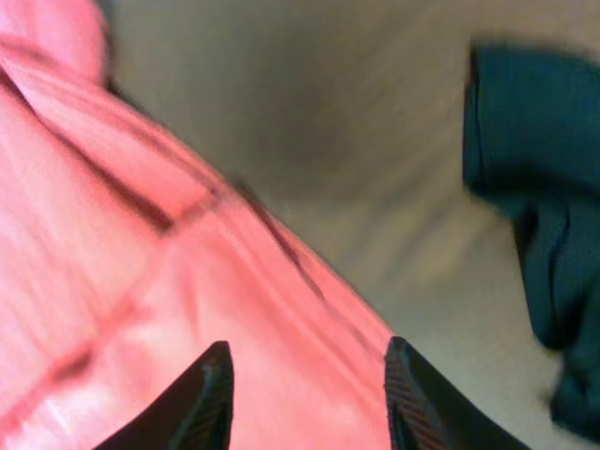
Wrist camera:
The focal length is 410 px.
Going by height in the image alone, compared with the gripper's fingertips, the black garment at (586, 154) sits higher.
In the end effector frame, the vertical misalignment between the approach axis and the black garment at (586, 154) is 0.9 inches up.
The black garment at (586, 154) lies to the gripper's right.
